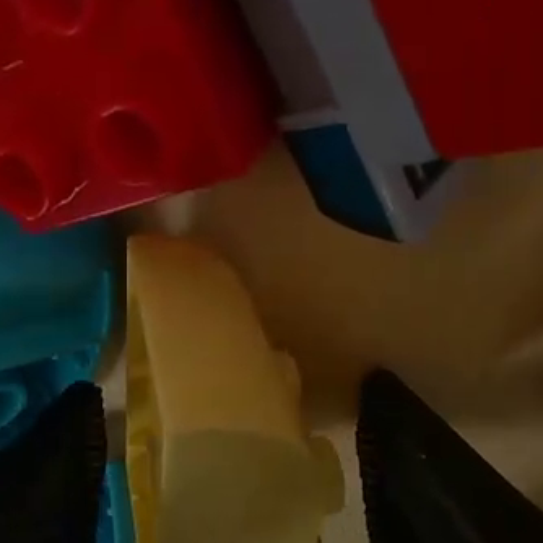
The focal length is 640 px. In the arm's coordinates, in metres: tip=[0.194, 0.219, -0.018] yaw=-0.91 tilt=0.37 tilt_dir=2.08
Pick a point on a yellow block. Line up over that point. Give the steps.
Yellow block: pixel (226, 438)
Going straight down, the gripper lands at: (235, 412)
Gap right in the image ≈ 0.006 m
Gap up in the image ≈ 0.016 m (as if seen from straight overhead; perspective puts the point's pixel below the landing spot)
Image right, in the arm's axes = (cos(yaw), sin(yaw)) = (cos(-0.91), sin(-0.91)) = (0.614, -0.790)
Image up, in the arm's axes = (-sin(yaw), cos(yaw)) = (0.790, 0.614)
Move = gap right · image right + gap up · image up = 0.006 · (0.614, -0.790) + 0.016 · (0.790, 0.614) = (0.016, 0.005) m
Target = tip + move = (0.194, 0.219) + (0.016, 0.005) = (0.210, 0.224) m
Length of the move = √(0.016² + 0.005²) = 0.017 m
Lined up before moving (within 0.02 m)? 0.017 < 0.02, so yes
